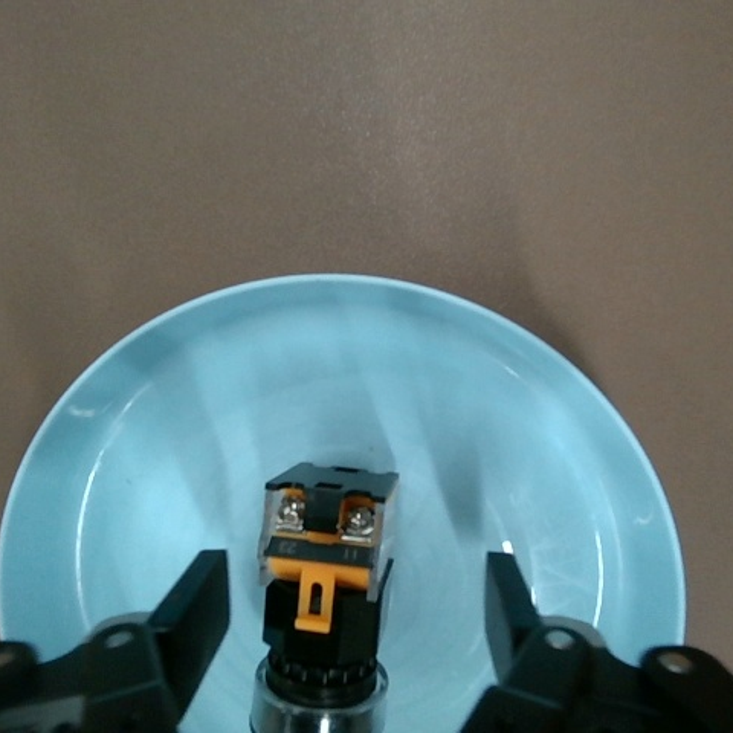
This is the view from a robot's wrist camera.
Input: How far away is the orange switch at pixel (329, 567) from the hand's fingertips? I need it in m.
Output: The orange switch at pixel (329, 567) sits 0.029 metres from the gripper's fingertips.
